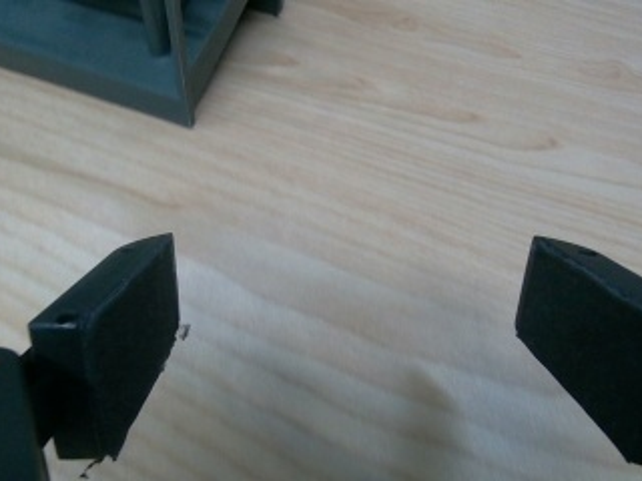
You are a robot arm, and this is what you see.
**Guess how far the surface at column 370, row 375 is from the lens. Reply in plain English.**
About 12.1cm.

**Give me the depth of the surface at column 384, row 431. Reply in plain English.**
11.3cm.

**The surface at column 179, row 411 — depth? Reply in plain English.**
It's 11.0cm away.

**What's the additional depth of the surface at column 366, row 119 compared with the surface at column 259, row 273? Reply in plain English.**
Roughly 4.5cm.

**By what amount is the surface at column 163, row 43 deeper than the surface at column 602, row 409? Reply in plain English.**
That's about 8.7cm.

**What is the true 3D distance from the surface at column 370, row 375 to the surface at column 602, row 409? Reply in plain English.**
It's about 5.8cm.

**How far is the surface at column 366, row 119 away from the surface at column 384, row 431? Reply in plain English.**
Around 12.0cm.

